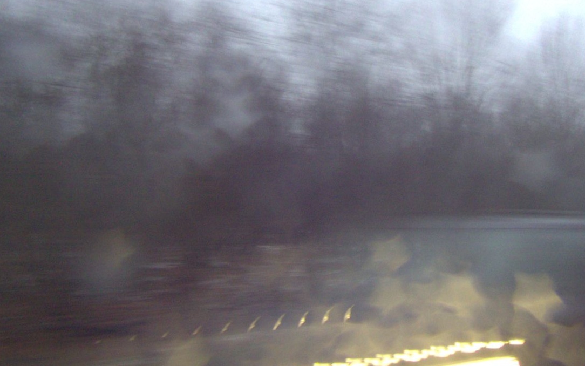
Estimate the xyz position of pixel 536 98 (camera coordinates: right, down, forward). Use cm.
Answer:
(877, -291, 1883)

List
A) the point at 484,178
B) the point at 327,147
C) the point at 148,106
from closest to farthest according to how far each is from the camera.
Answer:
the point at 148,106 → the point at 327,147 → the point at 484,178

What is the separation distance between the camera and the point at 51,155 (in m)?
8.68

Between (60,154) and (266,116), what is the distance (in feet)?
22.1

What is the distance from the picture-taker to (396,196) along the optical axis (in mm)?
18186

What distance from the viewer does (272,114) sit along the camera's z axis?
47.7ft

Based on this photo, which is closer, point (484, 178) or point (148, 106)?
point (148, 106)

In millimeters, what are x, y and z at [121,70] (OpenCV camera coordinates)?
(-2873, -1817, 9273)

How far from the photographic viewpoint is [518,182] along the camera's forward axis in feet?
63.3

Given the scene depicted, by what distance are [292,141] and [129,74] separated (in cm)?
505

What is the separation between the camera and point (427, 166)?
66.7 feet

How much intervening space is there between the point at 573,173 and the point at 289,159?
10.3 m

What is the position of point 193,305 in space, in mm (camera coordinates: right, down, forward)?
(-2981, 3565, 16041)

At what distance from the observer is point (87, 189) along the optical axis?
35.8ft

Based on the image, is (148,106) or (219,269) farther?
(219,269)

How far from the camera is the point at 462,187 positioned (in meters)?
20.4

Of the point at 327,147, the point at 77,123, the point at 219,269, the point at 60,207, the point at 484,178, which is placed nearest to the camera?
the point at 77,123

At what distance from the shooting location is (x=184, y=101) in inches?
452

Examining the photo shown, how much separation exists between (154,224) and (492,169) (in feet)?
46.3

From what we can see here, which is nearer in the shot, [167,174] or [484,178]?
[167,174]

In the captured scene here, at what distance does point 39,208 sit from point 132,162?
1857 mm

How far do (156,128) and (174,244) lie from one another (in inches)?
191

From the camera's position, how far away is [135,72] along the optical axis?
34.7ft
